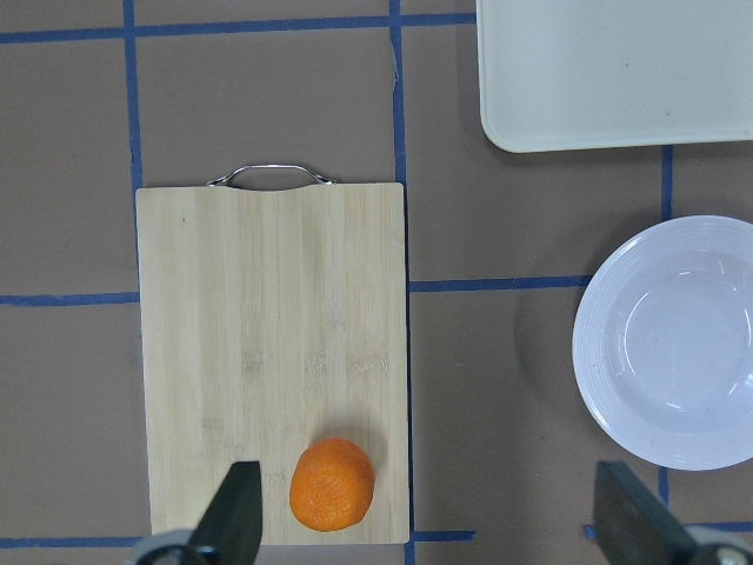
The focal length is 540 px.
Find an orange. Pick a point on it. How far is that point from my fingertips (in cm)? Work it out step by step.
Where the fingertips would meet: at (421, 480), depth ≈ 16.0 cm
Orange: at (333, 477), depth ≈ 44.9 cm
Forward = object depth - fingertip depth = 44.9 - 16.0 = 28.9 cm
Right of the fingertips ≈ -5.2 cm
Down from the fingertips ≈ 10.3 cm
Distance = √(forward² + right² + down²) = √(28.9² + (-5.2)² + 10.3²) = 31.1 cm
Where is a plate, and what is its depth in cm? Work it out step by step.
Location: (662, 336)
Edges: (662, 224), (662, 465)
Span in pixels = 465 - 224 = 241 px
Real span ≈ 21.7 cm
Depth = focal length · real span / span in pixels = 540 · 21.7 / 241 = 48.6 cm
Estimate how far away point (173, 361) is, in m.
0.511
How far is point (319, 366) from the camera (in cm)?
50.9
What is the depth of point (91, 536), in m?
0.533
